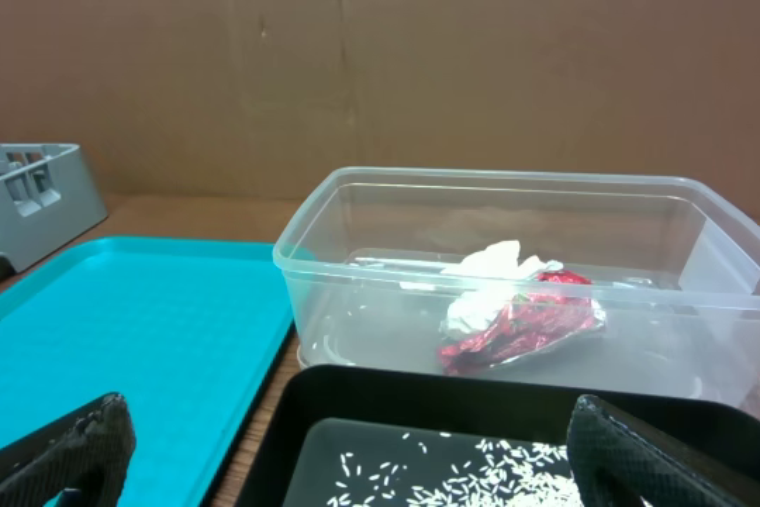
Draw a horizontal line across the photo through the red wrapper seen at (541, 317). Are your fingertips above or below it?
below
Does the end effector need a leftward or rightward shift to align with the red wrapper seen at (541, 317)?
right
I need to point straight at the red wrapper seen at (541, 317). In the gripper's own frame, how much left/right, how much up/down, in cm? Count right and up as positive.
(11.3, -7.7)
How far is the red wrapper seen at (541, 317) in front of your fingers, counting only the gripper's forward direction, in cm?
15.9
